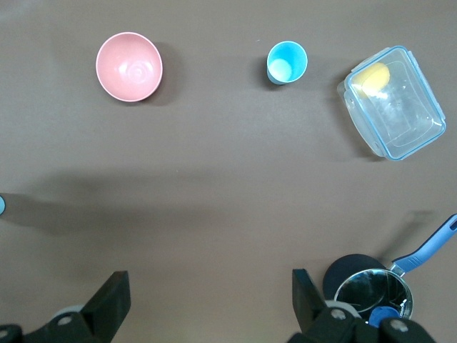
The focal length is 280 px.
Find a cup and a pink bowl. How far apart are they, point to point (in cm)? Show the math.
Cup: at (288, 58), depth ≈ 57.9 cm
Pink bowl: at (129, 68), depth ≈ 58.7 cm
Gap in the image plane ≈ 33.7 cm
Depth gap = 58.7 − 57.9 = 0.8 cm
Total distance = √(gap in the image plane² + depth gap²) = √(33.7² + 0.8²) = 33.7 cm
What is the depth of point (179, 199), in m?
0.637
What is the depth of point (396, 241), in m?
0.645
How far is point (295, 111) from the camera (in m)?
0.606
